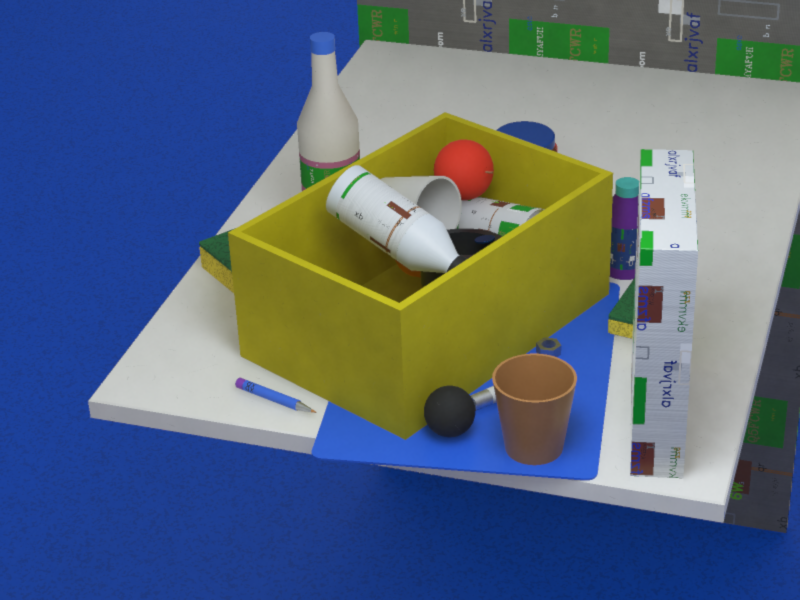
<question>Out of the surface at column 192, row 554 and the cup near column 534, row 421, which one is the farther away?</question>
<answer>surface at column 192, row 554</answer>
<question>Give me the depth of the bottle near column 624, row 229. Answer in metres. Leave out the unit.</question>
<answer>2.17</answer>
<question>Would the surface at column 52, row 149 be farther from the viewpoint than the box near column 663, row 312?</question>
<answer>yes</answer>
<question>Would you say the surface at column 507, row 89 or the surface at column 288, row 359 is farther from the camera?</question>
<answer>surface at column 507, row 89</answer>
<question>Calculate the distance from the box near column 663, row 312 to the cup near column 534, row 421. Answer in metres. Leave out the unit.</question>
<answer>0.19</answer>
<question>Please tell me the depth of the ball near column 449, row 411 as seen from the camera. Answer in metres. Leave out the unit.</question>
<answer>1.91</answer>
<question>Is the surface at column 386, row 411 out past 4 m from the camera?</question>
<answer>no</answer>
